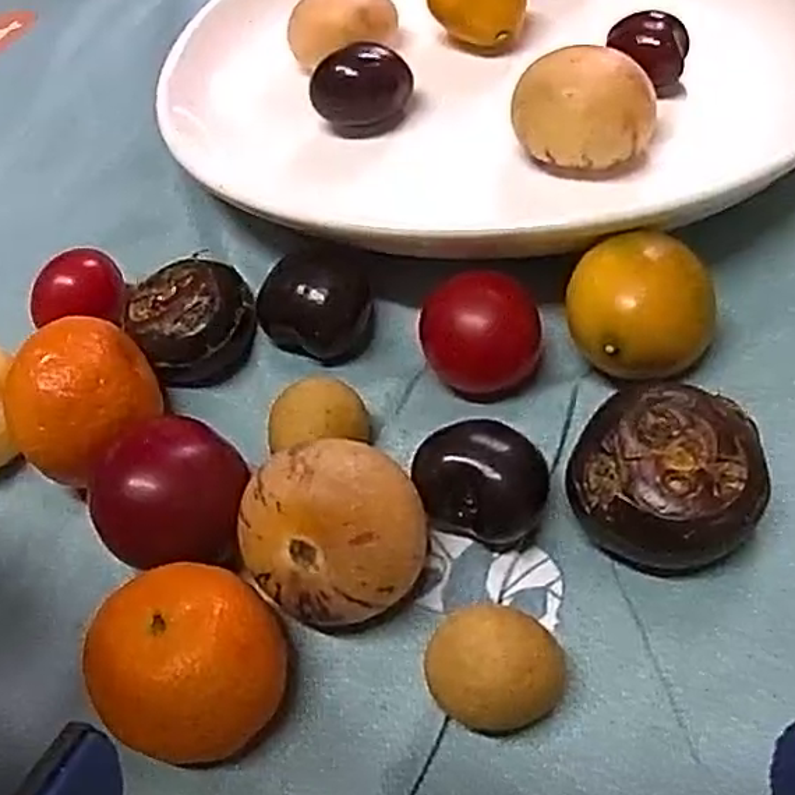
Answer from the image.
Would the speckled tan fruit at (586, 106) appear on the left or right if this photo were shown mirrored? Left.
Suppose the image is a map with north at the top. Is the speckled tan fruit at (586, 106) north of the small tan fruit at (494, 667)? Yes.
